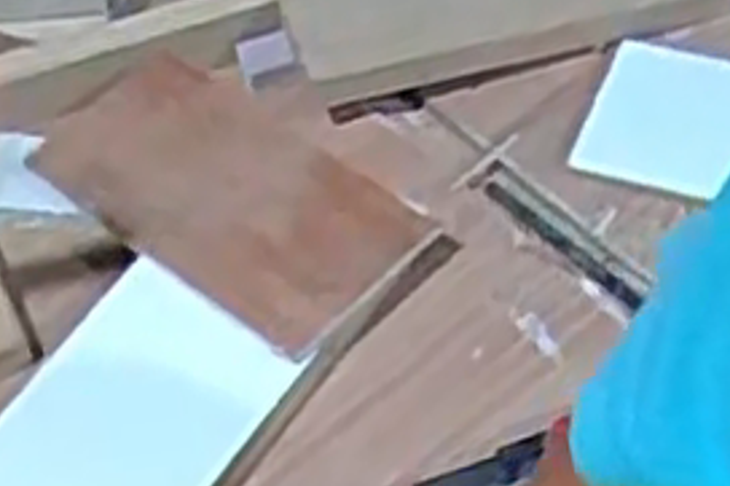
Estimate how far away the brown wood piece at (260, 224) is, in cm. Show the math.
Opposite edges: (91, 99), (368, 294)
Real size: about 14.8 cm
Apparent size = sqrt((368 - 91)^2 + (294 - 99)^2) = 339 px
Focal length: about 1660 px
Depth = focal length * real size / apparent size = 1660 * 14.8 / 339 = 72.5 cm
